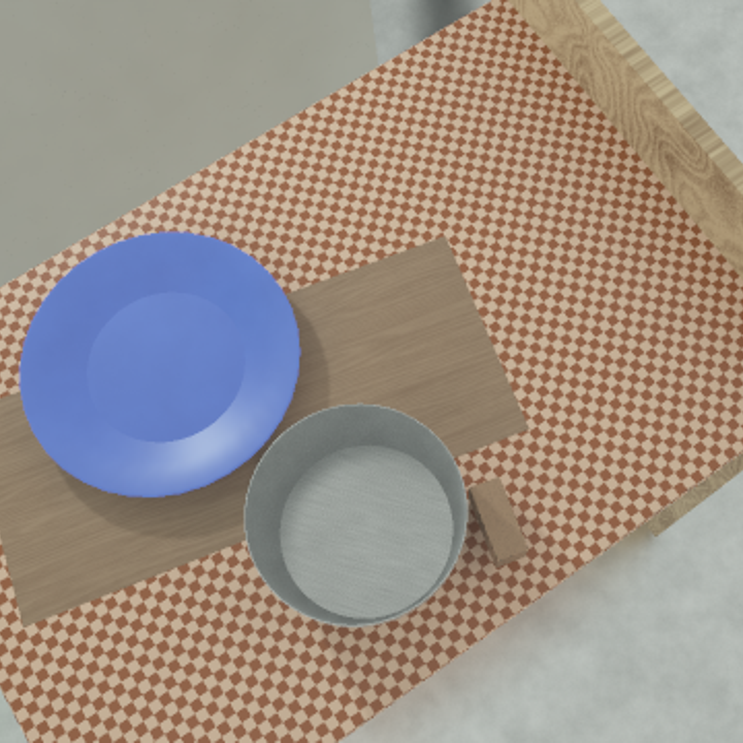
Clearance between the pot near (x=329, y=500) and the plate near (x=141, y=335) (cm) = 4
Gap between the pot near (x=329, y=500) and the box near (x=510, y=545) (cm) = 1
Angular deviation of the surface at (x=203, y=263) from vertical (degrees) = 67
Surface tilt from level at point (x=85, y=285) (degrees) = 23
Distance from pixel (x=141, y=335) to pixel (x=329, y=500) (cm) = 25
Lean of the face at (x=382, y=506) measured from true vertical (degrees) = 90
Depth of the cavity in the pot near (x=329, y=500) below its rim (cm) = 10
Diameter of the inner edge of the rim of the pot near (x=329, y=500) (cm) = 18
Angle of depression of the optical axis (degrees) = 72
